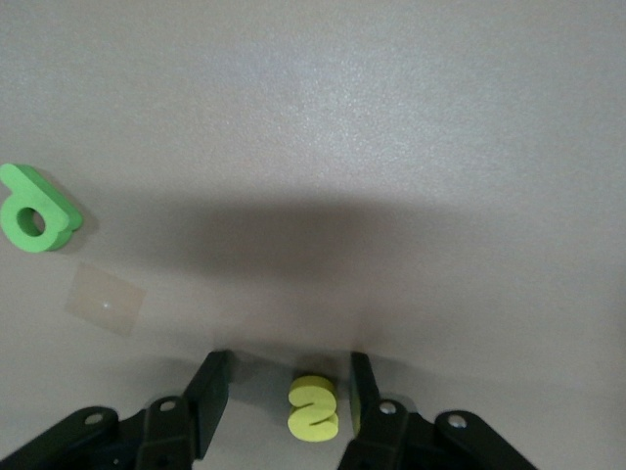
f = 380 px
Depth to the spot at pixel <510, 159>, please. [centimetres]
14.0 cm

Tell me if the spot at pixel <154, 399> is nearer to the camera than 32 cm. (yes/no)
Yes

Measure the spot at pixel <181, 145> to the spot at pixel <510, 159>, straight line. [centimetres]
12.4 cm

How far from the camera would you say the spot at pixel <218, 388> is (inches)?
5.7 in

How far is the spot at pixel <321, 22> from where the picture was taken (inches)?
5.3 in

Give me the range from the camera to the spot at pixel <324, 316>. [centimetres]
15.2 cm

